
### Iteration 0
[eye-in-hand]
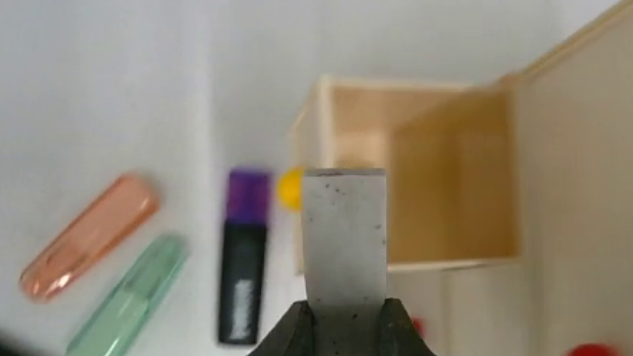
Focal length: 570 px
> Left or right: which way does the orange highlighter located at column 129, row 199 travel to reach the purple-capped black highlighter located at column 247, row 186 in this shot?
right

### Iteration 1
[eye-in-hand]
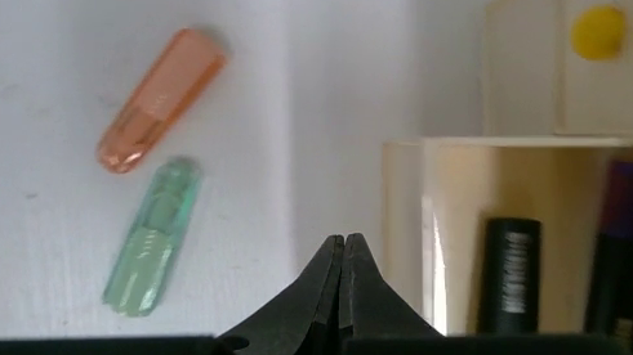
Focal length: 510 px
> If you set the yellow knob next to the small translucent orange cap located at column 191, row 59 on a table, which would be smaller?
yellow knob
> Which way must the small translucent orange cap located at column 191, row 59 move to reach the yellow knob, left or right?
right
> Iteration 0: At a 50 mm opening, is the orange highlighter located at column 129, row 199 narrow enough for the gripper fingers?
Yep.
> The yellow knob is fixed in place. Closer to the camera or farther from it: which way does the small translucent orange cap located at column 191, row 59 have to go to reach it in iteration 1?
closer
